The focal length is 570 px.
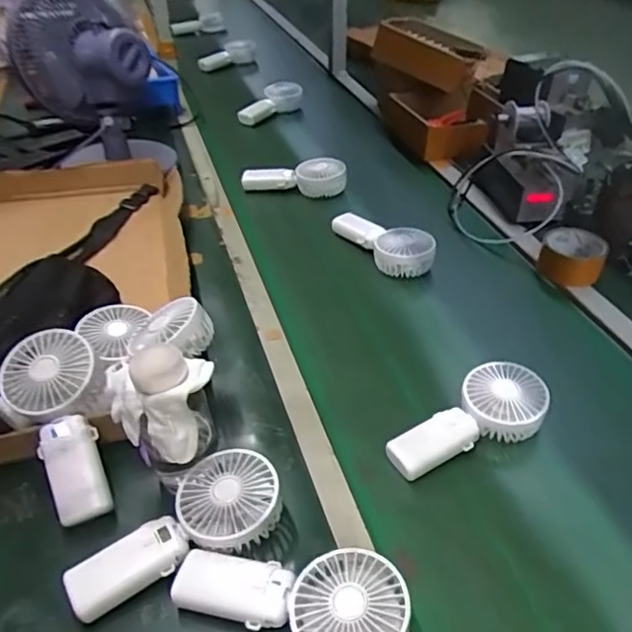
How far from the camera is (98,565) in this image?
45.9cm

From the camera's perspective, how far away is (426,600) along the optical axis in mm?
535

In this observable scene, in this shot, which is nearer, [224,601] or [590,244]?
[224,601]

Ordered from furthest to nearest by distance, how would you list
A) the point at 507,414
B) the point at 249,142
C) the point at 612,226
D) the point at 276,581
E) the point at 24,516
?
1. the point at 249,142
2. the point at 612,226
3. the point at 507,414
4. the point at 24,516
5. the point at 276,581

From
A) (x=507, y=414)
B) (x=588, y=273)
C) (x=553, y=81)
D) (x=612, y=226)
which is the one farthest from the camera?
(x=553, y=81)

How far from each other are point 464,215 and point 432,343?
8.48 inches

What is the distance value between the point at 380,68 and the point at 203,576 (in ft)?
3.531

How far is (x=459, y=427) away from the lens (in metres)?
0.566

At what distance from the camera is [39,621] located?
1.465 feet

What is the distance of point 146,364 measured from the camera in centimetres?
48.0

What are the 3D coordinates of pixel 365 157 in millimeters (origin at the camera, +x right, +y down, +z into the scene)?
(123, -384, 1408)

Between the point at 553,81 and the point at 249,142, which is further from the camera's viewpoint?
the point at 249,142

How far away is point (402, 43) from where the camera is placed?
1149 millimetres

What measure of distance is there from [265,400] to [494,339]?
0.398m

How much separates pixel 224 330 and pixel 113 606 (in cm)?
32.3

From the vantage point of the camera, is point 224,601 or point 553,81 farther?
point 553,81

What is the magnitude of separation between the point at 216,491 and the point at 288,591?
0.107 m

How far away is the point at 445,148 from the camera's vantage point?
3.646 feet

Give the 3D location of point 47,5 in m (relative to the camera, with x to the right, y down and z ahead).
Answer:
(-0.485, -0.562, 1.089)

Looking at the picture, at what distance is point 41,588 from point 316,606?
229 mm

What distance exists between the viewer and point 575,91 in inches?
42.87

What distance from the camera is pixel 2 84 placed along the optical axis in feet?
4.161

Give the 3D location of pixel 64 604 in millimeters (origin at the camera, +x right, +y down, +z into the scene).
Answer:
(-198, 229, 451)
